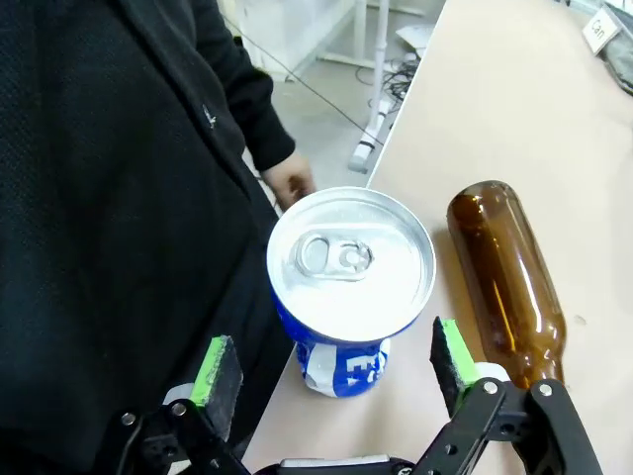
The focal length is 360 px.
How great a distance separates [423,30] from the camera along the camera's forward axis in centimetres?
202.6

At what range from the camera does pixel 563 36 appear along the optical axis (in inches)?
18.07

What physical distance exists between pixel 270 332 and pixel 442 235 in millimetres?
142

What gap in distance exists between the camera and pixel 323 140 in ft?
5.213

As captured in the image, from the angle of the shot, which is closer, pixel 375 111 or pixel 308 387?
pixel 308 387

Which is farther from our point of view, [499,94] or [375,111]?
[375,111]

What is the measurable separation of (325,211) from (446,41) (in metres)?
0.433

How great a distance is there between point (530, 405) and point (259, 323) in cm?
18.3

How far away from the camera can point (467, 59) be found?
388mm

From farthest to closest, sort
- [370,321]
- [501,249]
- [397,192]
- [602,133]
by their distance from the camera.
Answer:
1. [602,133]
2. [397,192]
3. [501,249]
4. [370,321]

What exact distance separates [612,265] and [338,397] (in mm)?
252

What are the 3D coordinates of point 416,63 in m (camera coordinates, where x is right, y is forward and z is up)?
(0.579, 1.881, 1.051)

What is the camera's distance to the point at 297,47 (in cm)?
176.1

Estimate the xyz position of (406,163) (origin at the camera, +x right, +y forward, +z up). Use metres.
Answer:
(0.075, 0.293, 0.067)

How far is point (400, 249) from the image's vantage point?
0.110 metres

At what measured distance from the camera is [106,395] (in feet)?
0.473

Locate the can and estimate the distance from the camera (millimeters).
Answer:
[348,287], 105 millimeters

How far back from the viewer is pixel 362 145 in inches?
59.39
